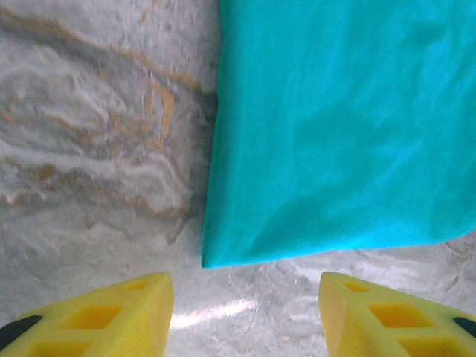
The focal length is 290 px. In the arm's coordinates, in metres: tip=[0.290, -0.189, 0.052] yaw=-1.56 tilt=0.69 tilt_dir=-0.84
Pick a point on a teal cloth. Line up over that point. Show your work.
Teal cloth: pixel (344, 144)
Where the gripper would land: (206, 264)
Offset right in the picture ~ 0.081 m
Offset up in the picture ~ 0.053 m
Picture right, in the arm's axes = (cos(yaw), sin(yaw)) = (cos(-1.56), sin(-1.56)) = (0.011, -1.000)
Picture up, in the arm's axes = (-sin(yaw), cos(yaw)) = (1.000, 0.011)
Move = offset right * picture right + offset up * picture up = 0.081 * (0.011, -1.000) + 0.053 * (1.000, 0.011) = (0.054, -0.080) m
Target = tip + move = (0.290, -0.189) + (0.054, -0.080) = (0.344, -0.269) m
Length of the move = sqrt(0.054**2 + (-0.080)**2) = 0.097 m
Lined up already (within 0.02 m)? 0.097 >= 0.02, so no
